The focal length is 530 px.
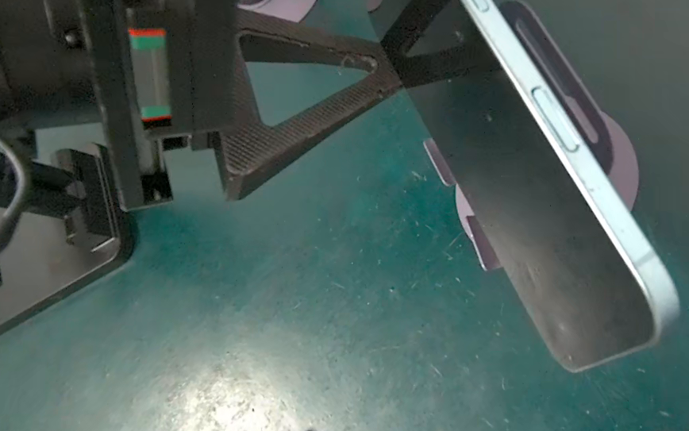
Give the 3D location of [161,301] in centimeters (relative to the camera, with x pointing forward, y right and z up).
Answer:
(31.7, -8.9, -4.0)

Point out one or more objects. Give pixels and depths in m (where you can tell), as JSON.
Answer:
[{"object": "lilac cradle", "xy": [556, 75]}, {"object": "light-blue-edged phone", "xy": [540, 198], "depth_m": 0.136}]

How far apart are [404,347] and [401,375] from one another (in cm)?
1.1

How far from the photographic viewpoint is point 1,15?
0.118m

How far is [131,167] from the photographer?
0.152 m

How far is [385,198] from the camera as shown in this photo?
275 mm

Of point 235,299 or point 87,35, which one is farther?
point 235,299

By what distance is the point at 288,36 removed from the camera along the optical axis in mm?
198

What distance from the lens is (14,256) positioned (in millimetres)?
351

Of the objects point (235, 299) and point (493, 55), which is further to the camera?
point (235, 299)

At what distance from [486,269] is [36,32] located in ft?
0.616

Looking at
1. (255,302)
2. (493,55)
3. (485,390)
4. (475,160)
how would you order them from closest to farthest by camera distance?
(493,55) → (475,160) → (485,390) → (255,302)

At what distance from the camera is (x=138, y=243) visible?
1.086ft

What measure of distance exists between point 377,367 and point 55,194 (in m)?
0.180

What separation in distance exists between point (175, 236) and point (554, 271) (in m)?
0.230

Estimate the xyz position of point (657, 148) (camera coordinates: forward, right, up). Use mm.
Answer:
(222, 145, 29)

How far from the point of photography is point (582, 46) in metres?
0.246

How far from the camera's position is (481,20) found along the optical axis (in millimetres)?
136
